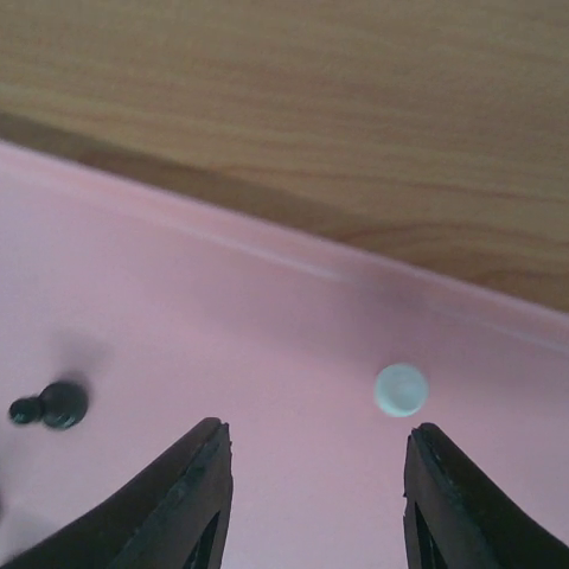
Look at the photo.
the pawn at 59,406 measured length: 2.2 cm
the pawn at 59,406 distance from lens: 14.5 cm
